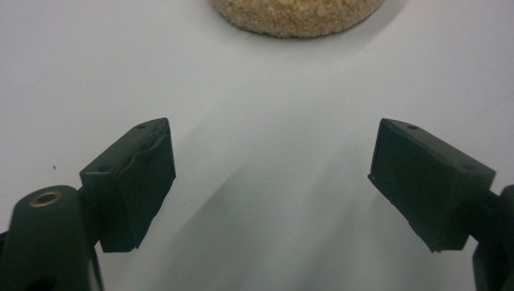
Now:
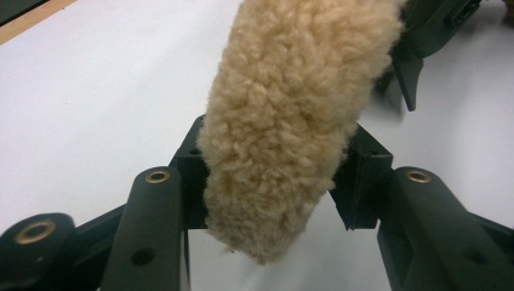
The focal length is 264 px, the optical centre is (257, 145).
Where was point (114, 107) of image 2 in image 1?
out of view
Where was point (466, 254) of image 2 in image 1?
on the gripper
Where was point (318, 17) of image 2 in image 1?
out of view
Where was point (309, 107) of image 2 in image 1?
out of view
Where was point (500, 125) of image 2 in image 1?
out of view
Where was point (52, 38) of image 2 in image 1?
out of view
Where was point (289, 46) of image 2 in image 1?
out of view
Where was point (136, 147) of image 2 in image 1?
out of view
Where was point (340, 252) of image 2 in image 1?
[381, 70]
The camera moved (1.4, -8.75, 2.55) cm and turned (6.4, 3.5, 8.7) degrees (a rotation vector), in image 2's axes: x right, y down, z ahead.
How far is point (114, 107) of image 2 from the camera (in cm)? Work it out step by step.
Match in image 1: out of view, so can't triangulate
Estimated depth ~ 20.8 cm
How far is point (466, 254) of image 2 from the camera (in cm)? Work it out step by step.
Match in image 1: it moves with the camera, so can't triangulate
Estimated depth ~ 5.3 cm
